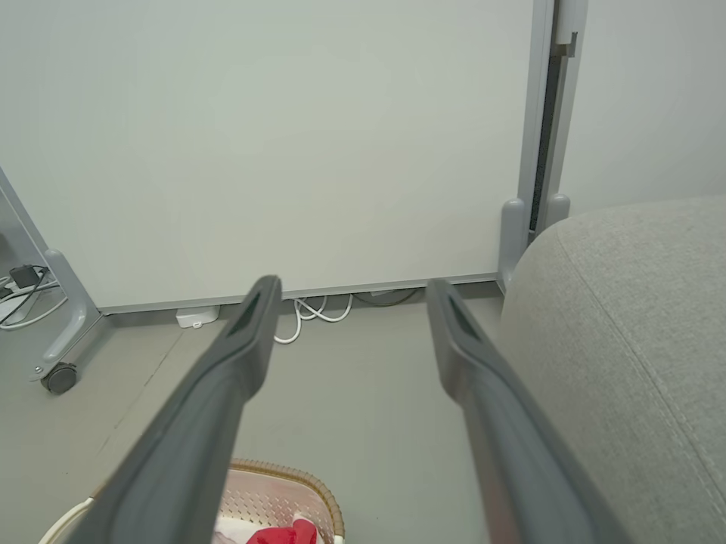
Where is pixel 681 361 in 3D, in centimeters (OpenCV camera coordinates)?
(19.8, 5.6, 22.5)

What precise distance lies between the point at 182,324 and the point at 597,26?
976 mm

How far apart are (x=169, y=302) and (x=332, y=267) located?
392 millimetres

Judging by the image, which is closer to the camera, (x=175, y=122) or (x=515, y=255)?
(x=175, y=122)

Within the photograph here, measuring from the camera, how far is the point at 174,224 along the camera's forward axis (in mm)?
723

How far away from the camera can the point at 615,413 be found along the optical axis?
238 millimetres

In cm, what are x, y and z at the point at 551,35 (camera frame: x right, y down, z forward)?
(28.1, -35.3, 54.0)

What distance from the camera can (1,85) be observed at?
1.911 feet

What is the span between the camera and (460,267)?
75.9 cm

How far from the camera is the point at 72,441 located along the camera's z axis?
641mm

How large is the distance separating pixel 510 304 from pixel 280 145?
1.478 feet

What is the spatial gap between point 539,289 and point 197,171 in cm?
59.4

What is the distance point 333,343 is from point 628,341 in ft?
1.891

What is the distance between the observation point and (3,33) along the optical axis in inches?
21.27

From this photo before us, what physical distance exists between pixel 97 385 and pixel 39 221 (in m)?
0.359

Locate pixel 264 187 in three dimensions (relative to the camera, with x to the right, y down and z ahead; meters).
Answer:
(-0.182, -0.156, 0.674)

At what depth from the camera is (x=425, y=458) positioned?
1.786 ft

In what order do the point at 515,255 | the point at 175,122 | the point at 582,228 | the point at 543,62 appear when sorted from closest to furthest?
1. the point at 582,228
2. the point at 543,62
3. the point at 175,122
4. the point at 515,255

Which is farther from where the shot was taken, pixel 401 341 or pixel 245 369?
pixel 401 341

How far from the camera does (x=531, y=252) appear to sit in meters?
0.429

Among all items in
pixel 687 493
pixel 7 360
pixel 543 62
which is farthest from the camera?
pixel 7 360

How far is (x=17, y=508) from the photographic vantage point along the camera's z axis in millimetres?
548

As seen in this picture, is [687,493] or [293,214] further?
[293,214]
